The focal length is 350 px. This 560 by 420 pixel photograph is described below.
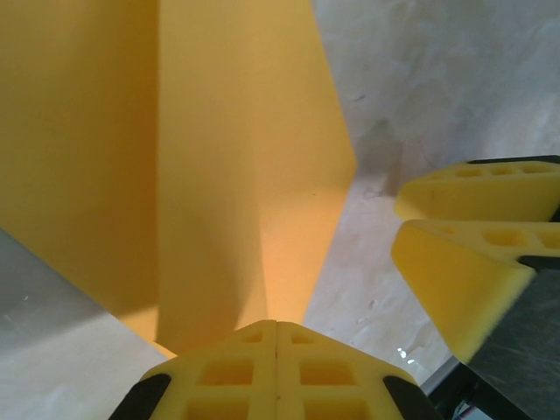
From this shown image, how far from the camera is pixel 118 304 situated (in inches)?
3.76

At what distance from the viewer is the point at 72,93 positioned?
71mm

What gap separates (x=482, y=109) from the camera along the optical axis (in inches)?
7.14

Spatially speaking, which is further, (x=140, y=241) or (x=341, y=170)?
(x=341, y=170)

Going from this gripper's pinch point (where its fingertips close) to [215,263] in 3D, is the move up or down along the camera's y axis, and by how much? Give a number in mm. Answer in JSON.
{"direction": "up", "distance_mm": 18}

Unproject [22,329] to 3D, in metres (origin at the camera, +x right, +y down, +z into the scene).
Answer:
(-0.062, 0.028, 0.083)

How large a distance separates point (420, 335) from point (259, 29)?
0.24m

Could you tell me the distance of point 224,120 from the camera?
9.4 centimetres

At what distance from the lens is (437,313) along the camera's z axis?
98 mm

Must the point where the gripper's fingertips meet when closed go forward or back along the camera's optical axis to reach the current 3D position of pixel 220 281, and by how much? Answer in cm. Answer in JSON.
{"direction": "forward", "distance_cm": 2.1}

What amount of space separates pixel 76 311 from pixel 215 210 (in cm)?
4.6

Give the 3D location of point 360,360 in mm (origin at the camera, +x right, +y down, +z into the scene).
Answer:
(17, 30, 69)

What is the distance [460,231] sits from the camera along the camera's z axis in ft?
0.32

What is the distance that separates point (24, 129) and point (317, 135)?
0.08m

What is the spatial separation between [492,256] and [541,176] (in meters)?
0.06

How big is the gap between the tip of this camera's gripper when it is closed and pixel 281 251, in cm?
4.0

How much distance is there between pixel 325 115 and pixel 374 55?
2.8 cm

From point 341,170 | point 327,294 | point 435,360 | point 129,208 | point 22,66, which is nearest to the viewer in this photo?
point 22,66

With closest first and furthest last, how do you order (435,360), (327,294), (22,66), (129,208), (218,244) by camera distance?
(22,66), (129,208), (218,244), (327,294), (435,360)

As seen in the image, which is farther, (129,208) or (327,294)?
(327,294)

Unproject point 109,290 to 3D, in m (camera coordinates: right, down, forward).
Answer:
(-0.044, 0.021, 0.092)

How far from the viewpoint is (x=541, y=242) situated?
3.35 inches

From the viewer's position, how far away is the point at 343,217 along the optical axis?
0.14 m

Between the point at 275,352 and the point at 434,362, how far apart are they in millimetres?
292

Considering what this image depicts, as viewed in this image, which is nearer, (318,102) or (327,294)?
(318,102)

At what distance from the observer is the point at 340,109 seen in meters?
0.12

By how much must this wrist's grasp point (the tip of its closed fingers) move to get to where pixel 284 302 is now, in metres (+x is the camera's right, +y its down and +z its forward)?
(0.003, 0.002, 0.047)
